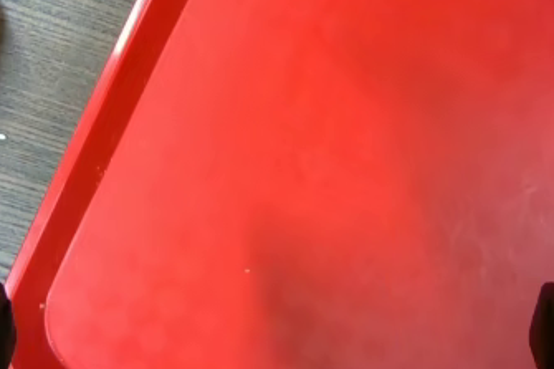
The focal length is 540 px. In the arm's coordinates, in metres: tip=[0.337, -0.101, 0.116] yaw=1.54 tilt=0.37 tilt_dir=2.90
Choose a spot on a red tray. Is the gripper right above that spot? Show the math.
Red tray: at (442, 71)
Where the gripper would land: (250, 174)
Gap right in the image ≈ 0.080 m
Gap up in the image ≈ 0.042 m
Image right, in the arm's axes = (cos(yaw), sin(yaw)) = (cos(1.54), sin(1.54)) = (0.031, 1.000)
Image up, in the arm's axes = (-sin(yaw), cos(yaw)) = (-1.000, 0.031)
Move = gap right · image right + gap up · image up = 0.080 · (0.031, 1.000) + 0.042 · (-1.000, 0.031) = (-0.040, 0.081) m
Goal = tip + move = (0.337, -0.101) + (-0.040, 0.081) = (0.297, -0.020) m
Length of the move = √((-0.040)² + 0.081²) = 0.090 m
Lined up (within 0.02 m)? 0.090 ≥ 0.02, so no
